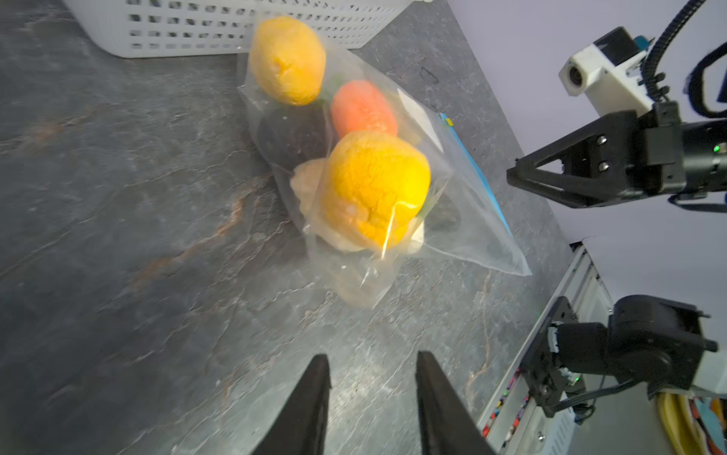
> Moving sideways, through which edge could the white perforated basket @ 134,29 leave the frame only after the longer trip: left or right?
Right.
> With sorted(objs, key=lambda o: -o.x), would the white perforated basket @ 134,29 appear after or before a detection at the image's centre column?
After.
